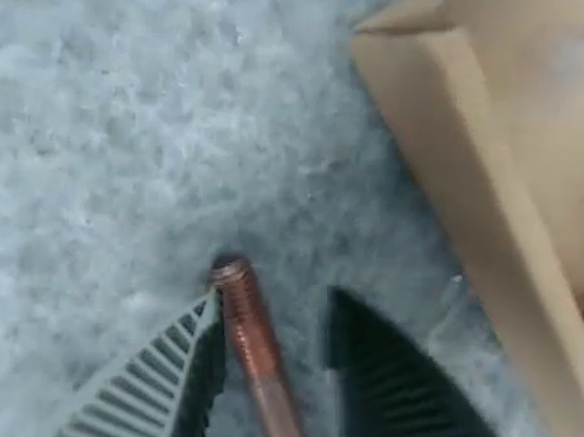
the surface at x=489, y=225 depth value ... 10.2 centimeters
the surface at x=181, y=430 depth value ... 9.1 centimeters
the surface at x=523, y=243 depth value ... 9.5 centimeters
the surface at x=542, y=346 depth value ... 11.3 centimeters
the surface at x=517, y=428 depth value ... 14.6 centimeters
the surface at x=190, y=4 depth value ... 11.5 centimeters
